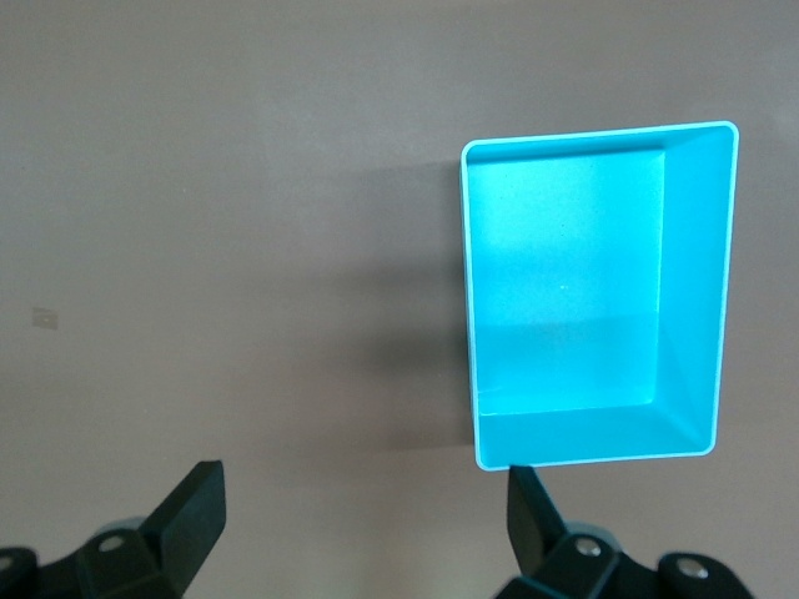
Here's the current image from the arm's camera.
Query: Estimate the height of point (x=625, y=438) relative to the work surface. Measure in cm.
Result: 6.8
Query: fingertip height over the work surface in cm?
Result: 39.0
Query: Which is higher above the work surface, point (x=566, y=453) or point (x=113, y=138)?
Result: point (x=566, y=453)
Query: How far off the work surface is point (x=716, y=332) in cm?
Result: 9.6
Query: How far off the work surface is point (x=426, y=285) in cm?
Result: 0.0
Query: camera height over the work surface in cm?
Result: 53.7
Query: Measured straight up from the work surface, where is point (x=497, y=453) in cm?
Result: 7.5
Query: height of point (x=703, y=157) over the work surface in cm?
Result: 6.6
